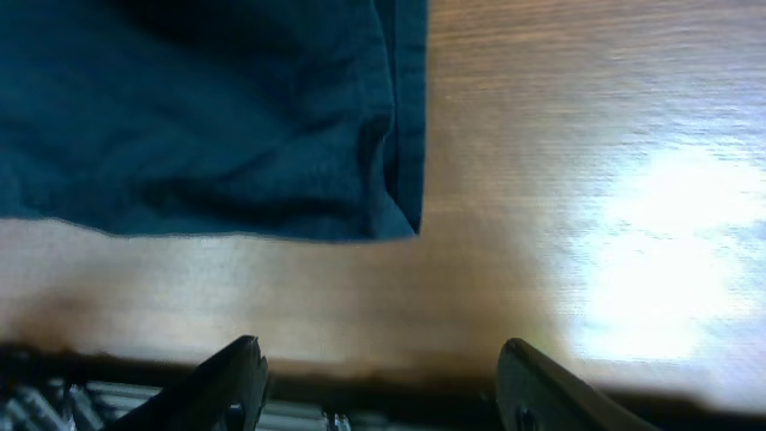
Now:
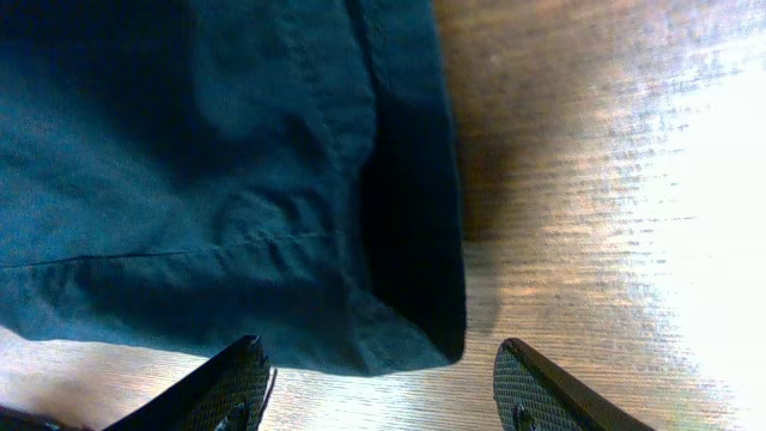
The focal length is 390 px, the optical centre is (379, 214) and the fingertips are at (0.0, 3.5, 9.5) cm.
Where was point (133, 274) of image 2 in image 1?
[221, 192]
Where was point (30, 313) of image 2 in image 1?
[126, 216]
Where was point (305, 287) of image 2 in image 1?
[339, 202]
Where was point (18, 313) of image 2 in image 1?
[111, 217]
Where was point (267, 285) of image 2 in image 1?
[314, 198]
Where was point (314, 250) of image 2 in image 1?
[346, 179]
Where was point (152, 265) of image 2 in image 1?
[236, 187]
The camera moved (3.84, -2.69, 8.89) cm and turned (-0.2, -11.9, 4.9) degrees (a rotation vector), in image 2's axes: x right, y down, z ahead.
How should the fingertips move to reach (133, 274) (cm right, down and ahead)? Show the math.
Same point in image 1: (221, 192)
Lens distortion: small
Corrected for the turn = (221, 192) rotated by (0.2, 11.9, -4.9) degrees = (308, 201)
Disparity in x = 308 − 133 = 175 px
Pixels from centre = 308 − 379 = -71 px
Depth = (focal length × move right − pixels from centre × move ahead) ÷ disparity = (390 × 3.84 − (-71) × 8.89) ÷ 175 = (1497.6 − (-631.19)) ÷ 175 = 2128.79 ÷ 175 = 12.2 cm
Right of the camera = (x − centre x) × depth ÷ focal length = (133 − 379) × 12.2 ÷ 390 = -7.7 cm
Down from the camera = (y − centre y) × depth ÷ focal length = (274 − 214) × 12.2 ÷ 390 = 1.9 cm
Offset = (right, down, depth) − fingertips = (-7.7, 1.9, 12.2) − (0.0, 3.5, 9.5) = (-7.7, -1.6, 2.7) cm
Between the fingers? no
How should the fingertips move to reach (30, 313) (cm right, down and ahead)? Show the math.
Same point in image 1: (126, 216)
Lens distortion: small
Corrected for the turn = (126, 216) rotated by (0.2, 11.9, -4.9) degrees = (230, 231)
Disparity in x = 230 − 30 = 200 px
Pixels from centre = 230 − 379 = -149 px
Depth = (focal length × move right − pixels from centre × move ahead) ÷ disparity = (390 × 3.84 − (-149) × 8.89) ÷ 200 = (1497.6 − (-1324.61)) ÷ 200 = 2822.21 ÷ 200 = 14.1 cm
Right of the camera ≈ -12.8 cm
Down from the camera ≈ 3.6 cm
Offset = (right, down, depth) − fingertips = (-12.8, 3.6, 14.1) − (0.0, 3.5, 9.5) = (-12.8, 0.1, 4.6) cm
Between the fingers? no
